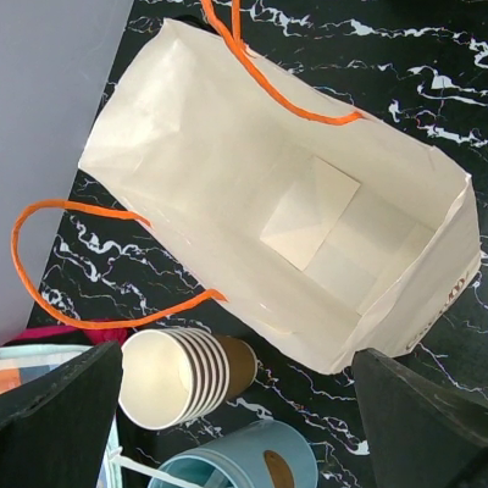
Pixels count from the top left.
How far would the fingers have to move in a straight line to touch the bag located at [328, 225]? Roughly 0.383 m
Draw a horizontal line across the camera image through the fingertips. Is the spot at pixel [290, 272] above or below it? Above
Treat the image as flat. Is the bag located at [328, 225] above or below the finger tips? Above
